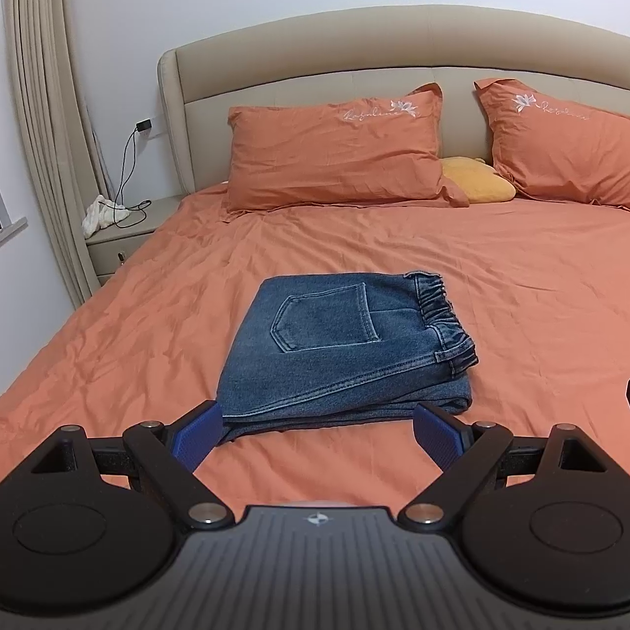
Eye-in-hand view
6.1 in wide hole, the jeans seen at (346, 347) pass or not No
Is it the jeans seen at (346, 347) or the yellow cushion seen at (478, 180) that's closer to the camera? The jeans
